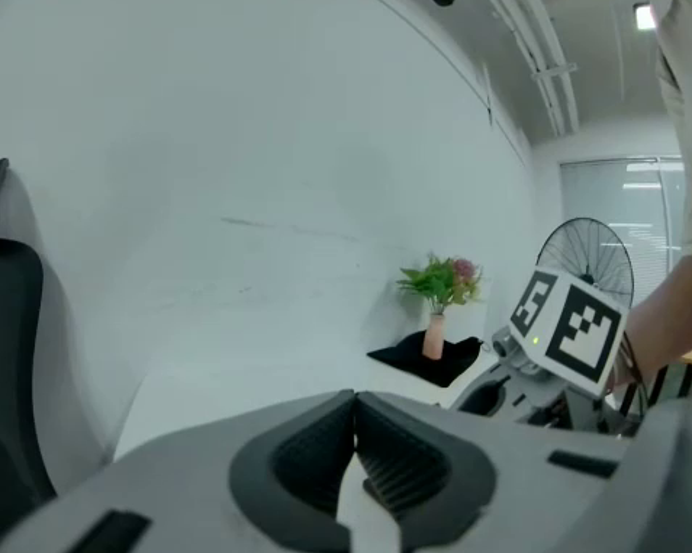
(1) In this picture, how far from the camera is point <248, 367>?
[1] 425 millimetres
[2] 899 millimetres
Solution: 1
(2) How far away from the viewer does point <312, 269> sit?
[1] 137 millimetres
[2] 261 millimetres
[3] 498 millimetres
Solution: 3
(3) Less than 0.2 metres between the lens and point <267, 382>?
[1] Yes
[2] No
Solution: 2
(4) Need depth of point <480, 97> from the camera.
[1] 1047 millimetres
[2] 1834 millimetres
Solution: 1
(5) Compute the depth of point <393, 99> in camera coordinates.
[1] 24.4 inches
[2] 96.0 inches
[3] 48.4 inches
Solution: 1
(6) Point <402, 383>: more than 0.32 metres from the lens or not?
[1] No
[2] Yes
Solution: 2
